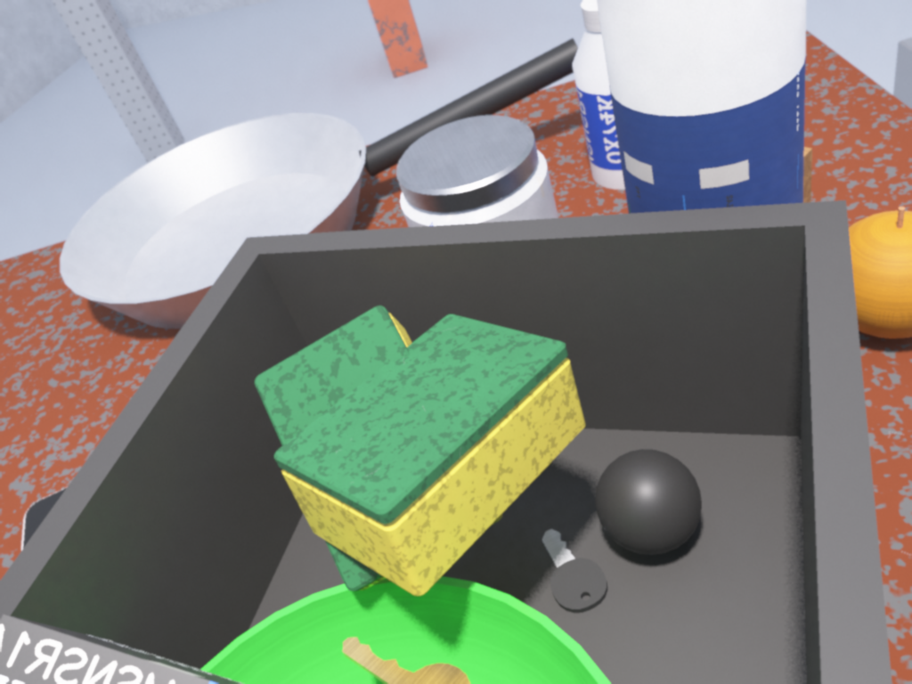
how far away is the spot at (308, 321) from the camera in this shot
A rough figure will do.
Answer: Approximately 40 cm.
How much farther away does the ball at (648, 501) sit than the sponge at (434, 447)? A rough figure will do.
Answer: 6 cm behind.
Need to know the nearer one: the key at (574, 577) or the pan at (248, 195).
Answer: The key is closer.
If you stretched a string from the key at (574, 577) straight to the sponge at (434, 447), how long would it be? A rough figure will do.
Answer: Somewhere around 12 cm.
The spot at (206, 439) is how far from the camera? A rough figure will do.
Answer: It's 34 cm away.
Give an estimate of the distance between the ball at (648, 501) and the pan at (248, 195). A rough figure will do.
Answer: About 48 cm, straight-line.
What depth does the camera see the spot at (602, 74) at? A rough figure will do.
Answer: 49 cm from the camera.
